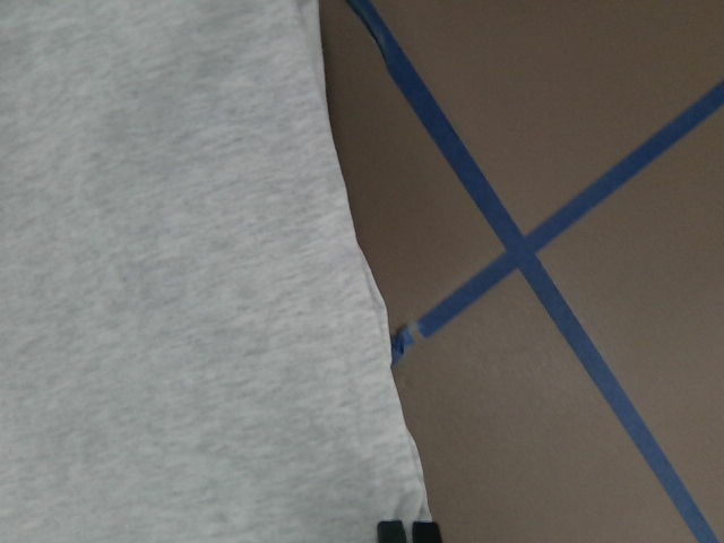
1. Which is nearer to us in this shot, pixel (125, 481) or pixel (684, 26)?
Pixel (125, 481)
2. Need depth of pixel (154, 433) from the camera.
203 millimetres
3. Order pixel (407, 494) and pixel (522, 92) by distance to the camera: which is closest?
Pixel (407, 494)
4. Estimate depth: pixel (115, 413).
203 millimetres
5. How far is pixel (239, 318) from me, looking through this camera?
204 millimetres
